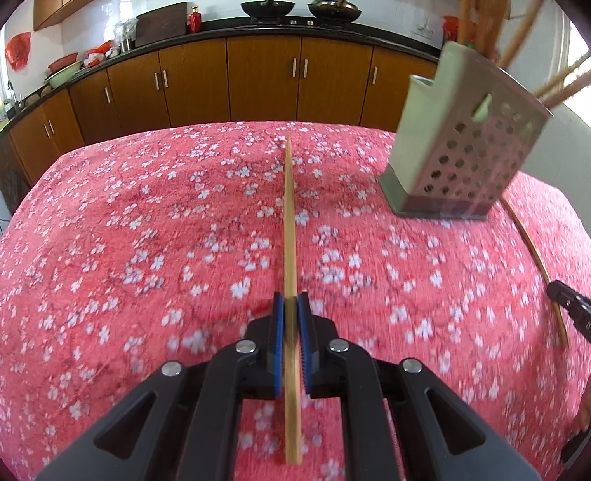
A string stretched from pixel x=134, y=186 to pixel x=330, y=389 would measure 221 millimetres.
The picture puts pixel x=346, y=301 at a depth of 132 millimetres.
Depth-wise, of pixel x=195, y=303 and pixel x=312, y=260, the nearer is pixel x=195, y=303.
From the viewpoint of this photo, pixel x=330, y=389 is 66 millimetres away.
Pixel x=472, y=282 lies at roughly 142 millimetres from the camera.
In the comparison between pixel x=324, y=259 and pixel x=134, y=186, the closer to the camera is pixel x=324, y=259.
The segment joining pixel x=472, y=282 and pixel x=312, y=260 has a length of 126 millimetres.
The distance separating pixel x=324, y=259 and pixel x=195, y=303 is roughly 82 millimetres.
